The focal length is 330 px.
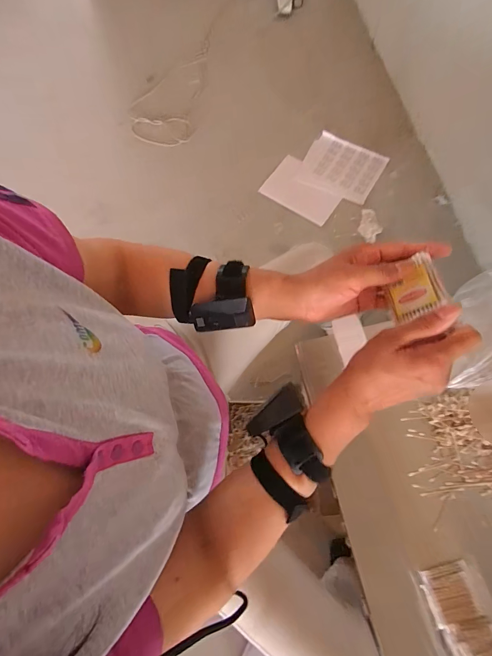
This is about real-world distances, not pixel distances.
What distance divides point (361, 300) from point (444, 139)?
1.717 meters

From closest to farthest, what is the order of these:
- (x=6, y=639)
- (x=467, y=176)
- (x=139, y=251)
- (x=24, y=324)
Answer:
1. (x=6, y=639)
2. (x=24, y=324)
3. (x=139, y=251)
4. (x=467, y=176)

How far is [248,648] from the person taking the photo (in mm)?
846

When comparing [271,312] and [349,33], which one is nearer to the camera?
[271,312]

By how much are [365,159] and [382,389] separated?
4.221 ft

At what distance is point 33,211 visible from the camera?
26.7 centimetres

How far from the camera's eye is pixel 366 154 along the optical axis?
4.331 ft

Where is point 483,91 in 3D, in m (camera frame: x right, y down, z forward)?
(1.023, -1.018, 1.407)

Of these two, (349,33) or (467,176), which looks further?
(467,176)

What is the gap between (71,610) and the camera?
0.180m

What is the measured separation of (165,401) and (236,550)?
6.45 inches

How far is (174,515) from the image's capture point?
0.920 feet

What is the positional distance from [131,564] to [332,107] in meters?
1.597

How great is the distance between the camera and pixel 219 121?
54.75 inches

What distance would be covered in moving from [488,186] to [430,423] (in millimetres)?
1613

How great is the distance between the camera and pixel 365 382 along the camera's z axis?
1.074 ft

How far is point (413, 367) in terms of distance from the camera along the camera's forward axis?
30.7 centimetres

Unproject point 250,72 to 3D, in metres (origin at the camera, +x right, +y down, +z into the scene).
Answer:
(0.018, -1.078, 1.376)

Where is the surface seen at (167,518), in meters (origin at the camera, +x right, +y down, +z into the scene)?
(-0.063, 0.155, 0.265)

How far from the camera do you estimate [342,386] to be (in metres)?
0.338

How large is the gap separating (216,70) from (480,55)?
1098mm

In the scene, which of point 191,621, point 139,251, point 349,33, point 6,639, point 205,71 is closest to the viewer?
point 6,639

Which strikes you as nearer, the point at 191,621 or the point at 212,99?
the point at 191,621
